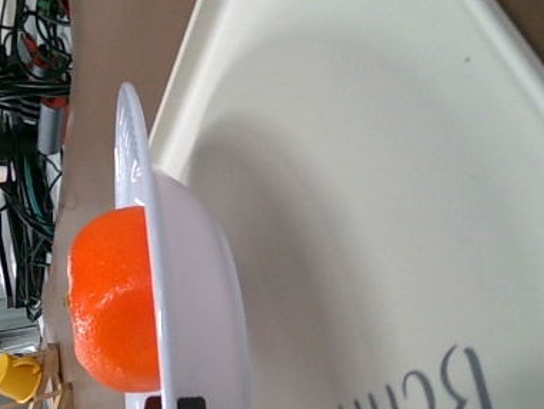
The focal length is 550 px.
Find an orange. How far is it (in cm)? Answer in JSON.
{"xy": [113, 313], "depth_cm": 20.6}
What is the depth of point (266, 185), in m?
0.239
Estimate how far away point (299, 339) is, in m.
0.233
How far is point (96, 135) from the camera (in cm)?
52.1
